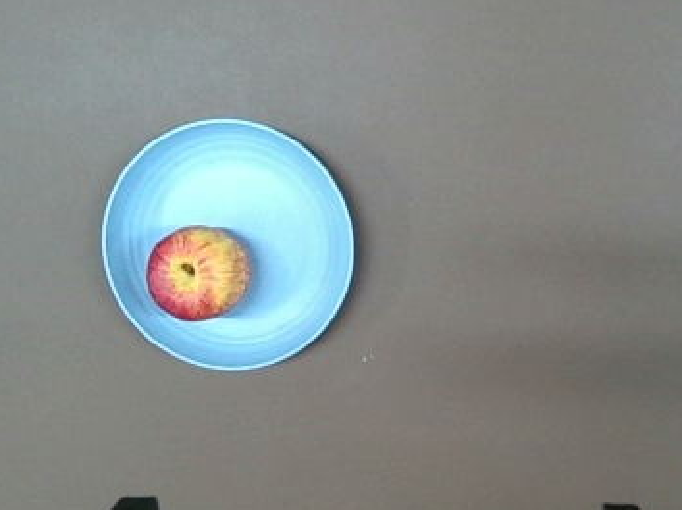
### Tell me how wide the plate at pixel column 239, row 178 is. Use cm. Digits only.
19.8

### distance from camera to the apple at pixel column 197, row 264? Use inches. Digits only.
21.6

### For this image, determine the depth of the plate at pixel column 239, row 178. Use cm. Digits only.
59.8

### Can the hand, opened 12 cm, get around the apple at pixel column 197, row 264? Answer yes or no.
Yes.

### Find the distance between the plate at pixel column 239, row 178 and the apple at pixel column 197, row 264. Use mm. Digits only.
87

